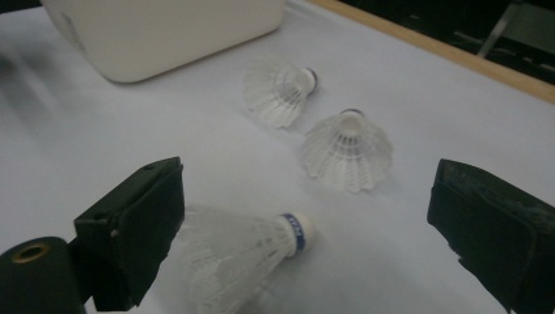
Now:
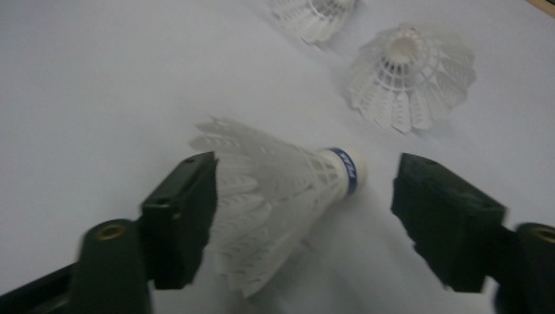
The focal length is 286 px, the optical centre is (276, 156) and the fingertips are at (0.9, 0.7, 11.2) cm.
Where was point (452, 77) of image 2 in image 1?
[382, 147]
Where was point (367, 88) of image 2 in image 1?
[323, 159]
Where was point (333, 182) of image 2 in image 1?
[283, 241]
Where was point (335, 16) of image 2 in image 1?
[298, 103]
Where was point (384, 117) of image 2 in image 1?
[338, 181]
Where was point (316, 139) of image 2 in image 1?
[281, 205]
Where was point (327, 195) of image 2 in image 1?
[279, 251]
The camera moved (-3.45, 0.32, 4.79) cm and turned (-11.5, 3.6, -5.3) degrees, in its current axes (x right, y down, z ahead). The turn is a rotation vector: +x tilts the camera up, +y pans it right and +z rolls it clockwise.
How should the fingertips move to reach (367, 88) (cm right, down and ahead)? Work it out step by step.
In image 1: (323, 159)
Lens distortion: small
Corrected for the turn = (323, 159) rotated by (11.5, -3.6, 5.3) degrees = (308, 105)
Shift in x = 308 − 367 = -59 px
Pixels from centre = 308 − 276 = 32 px
Depth = (focal length × move right − pixels from centre × move ahead) ÷ shift = (286 × (-3.45) − 32 × 4.79) ÷ (-59) = (-986.7 − 153.28) ÷ (-59) = -1139.98 ÷ (-59) = 19.3 cm
Right of the camera = (x − centre x) × depth ÷ focal length = (367 − 276) × 19.3 ÷ 286 = 6.1 cm
Down from the camera = (y − centre y) × depth ÷ focal length = (88 − 156) × 19.3 ÷ 286 = -4.6 cm
Offset = (right, down, depth) − fingertips = (6.1, -4.6, 19.3) − (0.9, 0.7, 11.2) = (5.2, -5.3, 8.1) cm
Is that point where the fingertips would close? no
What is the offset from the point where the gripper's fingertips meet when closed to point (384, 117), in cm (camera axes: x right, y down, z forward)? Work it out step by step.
In image 1: (338, 181)
Lens distortion: small
Corrected for the turn = (338, 181) rotated by (11.5, -3.6, 5.3) degrees = (320, 128)
Shift in x = 320 − 384 = -64 px
Pixels from centre = 320 − 276 = 44 px
Depth = (focal length × move right − pixels from centre × move ahead) ÷ shift = (286 × (-3.45) − 44 × 4.79) ÷ (-64) = (-986.7 − 210.76) ÷ (-64) = -1197.46 ÷ (-64) = 18.7 cm
Right of the camera = (x − centre x) × depth ÷ focal length = (384 − 276) × 18.7 ÷ 286 = 7.1 cm
Down from the camera = (y − centre y) × depth ÷ focal length = (117 − 156) × 18.7 ÷ 286 = -2.5 cm
Offset = (right, down, depth) − fingertips = (7.1, -2.5, 18.7) − (0.9, 0.7, 11.2) = (6.2, -3.2, 7.5) cm
Is that point where the fingertips would close? no
